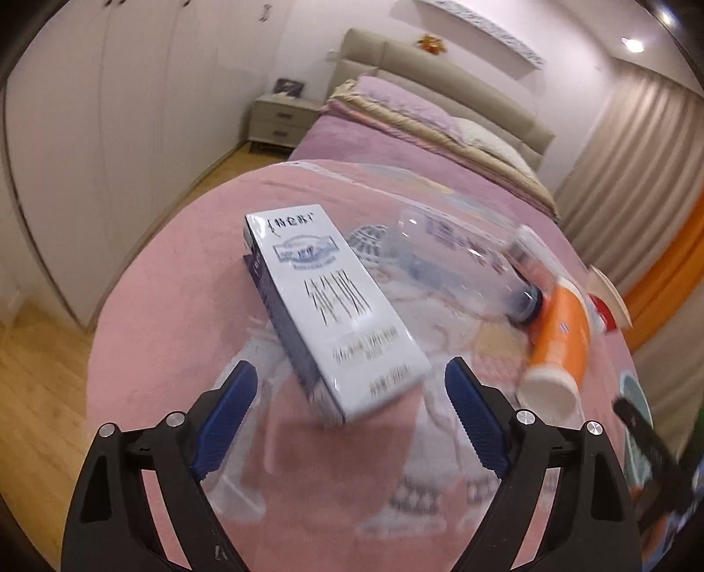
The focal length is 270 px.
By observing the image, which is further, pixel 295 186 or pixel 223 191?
pixel 295 186

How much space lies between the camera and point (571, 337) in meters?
0.162

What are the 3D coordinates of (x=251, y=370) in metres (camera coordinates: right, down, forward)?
(-0.041, 0.032, 0.101)

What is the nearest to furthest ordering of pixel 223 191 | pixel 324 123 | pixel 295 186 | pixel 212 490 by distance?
pixel 212 490 → pixel 223 191 → pixel 295 186 → pixel 324 123

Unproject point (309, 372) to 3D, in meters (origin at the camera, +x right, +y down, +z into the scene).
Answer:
(-0.022, 0.041, 0.132)

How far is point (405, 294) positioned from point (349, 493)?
5.96 inches

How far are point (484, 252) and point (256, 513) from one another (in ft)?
0.800

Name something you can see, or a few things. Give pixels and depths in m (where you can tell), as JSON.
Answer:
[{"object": "clear plastic bottle", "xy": [462, 269]}, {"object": "orange cup", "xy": [559, 348], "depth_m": 0.158}, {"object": "nightstand", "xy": [281, 119], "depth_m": 1.578}]

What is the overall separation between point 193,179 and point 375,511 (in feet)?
5.426

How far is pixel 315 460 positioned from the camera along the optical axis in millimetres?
123

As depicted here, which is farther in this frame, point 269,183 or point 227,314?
point 269,183

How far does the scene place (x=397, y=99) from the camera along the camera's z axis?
125.5 cm

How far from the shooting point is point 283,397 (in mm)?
141

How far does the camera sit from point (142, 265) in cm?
15.9

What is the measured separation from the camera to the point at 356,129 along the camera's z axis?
113.3 cm

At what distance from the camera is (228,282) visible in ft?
0.575

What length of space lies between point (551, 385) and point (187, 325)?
0.248m

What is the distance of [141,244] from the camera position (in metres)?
0.960
